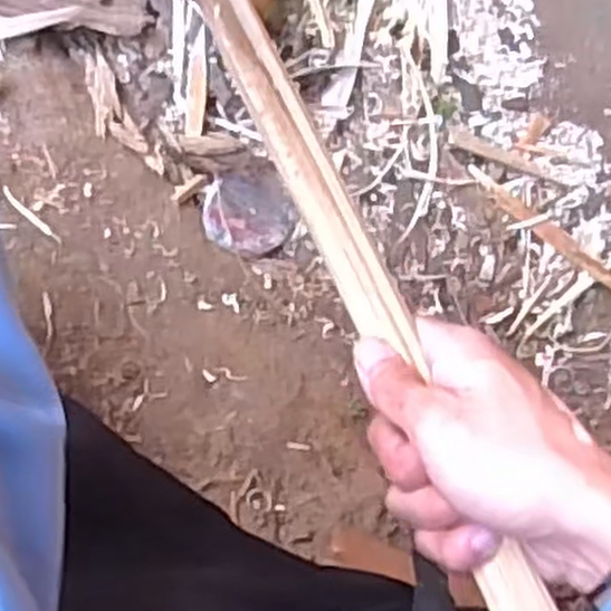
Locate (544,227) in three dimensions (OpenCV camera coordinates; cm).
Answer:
(20.0, -6.6, 73.5)

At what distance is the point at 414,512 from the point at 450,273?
382 mm

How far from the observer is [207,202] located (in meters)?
0.734

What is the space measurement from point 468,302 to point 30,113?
38.8 centimetres

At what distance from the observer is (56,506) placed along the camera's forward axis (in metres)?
0.281

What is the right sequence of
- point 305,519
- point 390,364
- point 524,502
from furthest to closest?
point 305,519 → point 390,364 → point 524,502

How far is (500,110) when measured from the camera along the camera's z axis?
0.725m

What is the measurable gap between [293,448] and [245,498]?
0.050 metres

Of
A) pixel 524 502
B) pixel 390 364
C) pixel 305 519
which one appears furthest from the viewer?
pixel 305 519

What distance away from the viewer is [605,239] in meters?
0.733

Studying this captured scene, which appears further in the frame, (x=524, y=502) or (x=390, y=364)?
(x=390, y=364)

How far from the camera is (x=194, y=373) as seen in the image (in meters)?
0.703

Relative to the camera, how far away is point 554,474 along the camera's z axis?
1.118 ft

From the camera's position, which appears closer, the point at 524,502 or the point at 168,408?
the point at 524,502

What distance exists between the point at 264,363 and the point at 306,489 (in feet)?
0.329

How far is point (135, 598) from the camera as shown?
365 millimetres

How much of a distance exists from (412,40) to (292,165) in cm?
33.5

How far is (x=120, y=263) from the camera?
709 millimetres

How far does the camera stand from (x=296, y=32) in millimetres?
742

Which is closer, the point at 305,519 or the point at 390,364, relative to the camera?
the point at 390,364

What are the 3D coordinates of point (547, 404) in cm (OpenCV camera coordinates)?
(9.6, 3.9, 35.8)

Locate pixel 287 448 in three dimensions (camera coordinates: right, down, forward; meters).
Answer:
(-0.012, 0.106, 0.699)

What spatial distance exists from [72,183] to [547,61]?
395 millimetres
